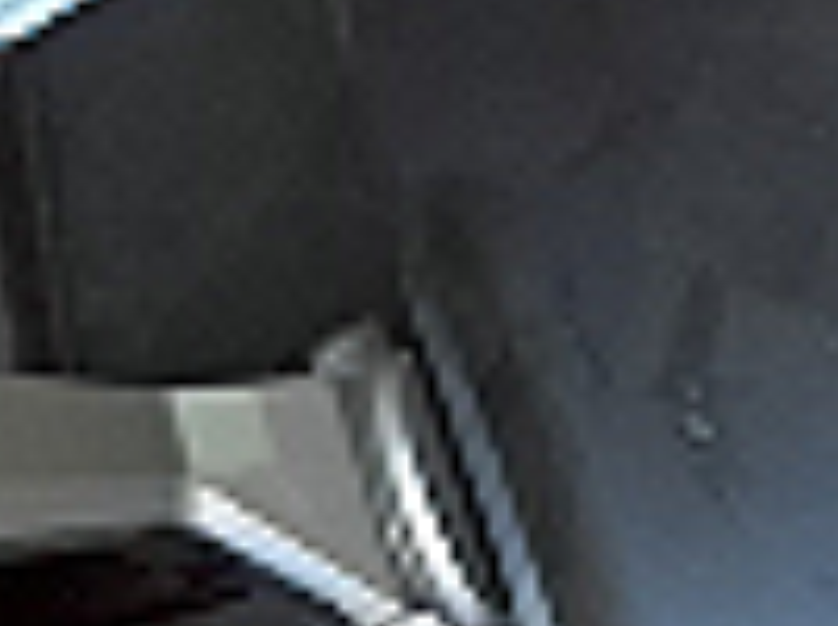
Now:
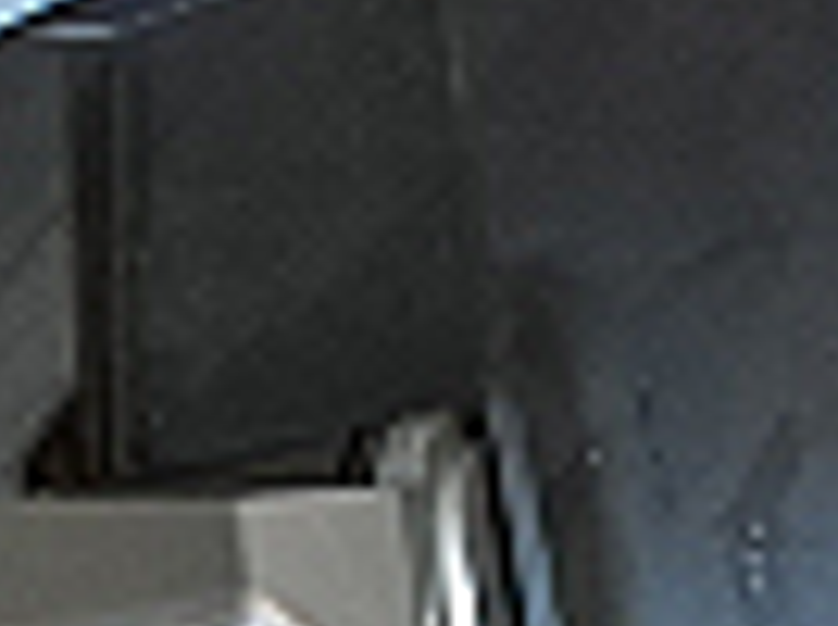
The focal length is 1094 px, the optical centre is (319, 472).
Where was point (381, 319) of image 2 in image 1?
[304, 262]
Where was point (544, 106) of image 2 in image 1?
[424, 27]
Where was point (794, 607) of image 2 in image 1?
[737, 454]
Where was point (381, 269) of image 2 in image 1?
[297, 214]
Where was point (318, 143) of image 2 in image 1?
[220, 109]
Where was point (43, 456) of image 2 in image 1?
out of view
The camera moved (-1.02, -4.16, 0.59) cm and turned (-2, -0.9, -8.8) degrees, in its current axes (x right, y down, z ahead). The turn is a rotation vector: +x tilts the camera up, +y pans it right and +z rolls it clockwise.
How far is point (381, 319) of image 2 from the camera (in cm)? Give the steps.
Match in image 1: (304, 262)
Lens distortion: small
Corrected for the turn = (304, 262) rotated by (2, 0.9, 8.8) degrees = (357, 224)
Disparity in y = 224 - 319 = -95 px
Pixels from centre = 224 - 472 = -248 px
Depth = (focal length * move down - pixels from centre * move ahead) / disparity = (1094 * (-4.16) - (-248) * 0.59) / (-95) = (-4551.04 - (-146.32)) / (-95) = -4404.72 / (-95) = 46.4 cm
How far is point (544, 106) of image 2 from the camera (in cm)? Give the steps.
Match in image 1: (424, 27)
Lens distortion: small
Corrected for the turn = (424, 27) rotated by (2, 0.9, 8.8) degrees = (514, 4)
Disparity in y = 4 - 106 = -102 px
Pixels from centre = 4 - 472 = -468 px
Depth = (focal length * move down - pixels from centre * move ahead) / disparity = (1094 * (-4.16) - (-468) * 0.59) / (-102) = (-4551.04 - (-276.12)) / (-102) = -4274.92 / (-102) = 41.9 cm
